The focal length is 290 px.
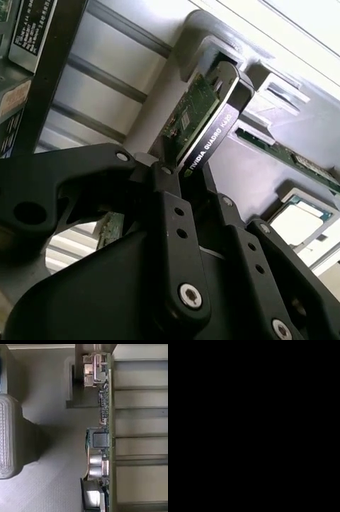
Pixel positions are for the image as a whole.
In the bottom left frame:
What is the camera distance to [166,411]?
245 millimetres

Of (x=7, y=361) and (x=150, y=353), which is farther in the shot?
(x=150, y=353)

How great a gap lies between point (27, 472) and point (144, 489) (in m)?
0.098

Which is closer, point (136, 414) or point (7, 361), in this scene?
point (7, 361)

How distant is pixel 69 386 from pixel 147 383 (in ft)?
0.220

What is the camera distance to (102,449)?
14.9 centimetres

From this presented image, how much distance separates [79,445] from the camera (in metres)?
0.234

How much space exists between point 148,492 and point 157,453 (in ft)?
0.111

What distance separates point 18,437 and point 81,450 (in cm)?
13.4

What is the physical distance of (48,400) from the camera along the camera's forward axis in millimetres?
235

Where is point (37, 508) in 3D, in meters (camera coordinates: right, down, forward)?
(-0.038, 0.066, 0.229)

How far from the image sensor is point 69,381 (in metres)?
0.229

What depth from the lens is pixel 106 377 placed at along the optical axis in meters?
0.150

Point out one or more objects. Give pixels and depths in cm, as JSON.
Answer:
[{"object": "green card", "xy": [101, 441], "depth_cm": 14.8}]

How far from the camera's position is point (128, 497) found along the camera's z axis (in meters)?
0.239

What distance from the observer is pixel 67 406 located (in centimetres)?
23.5

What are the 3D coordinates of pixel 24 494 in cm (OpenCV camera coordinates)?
(-4.8, 5.4, 22.9)
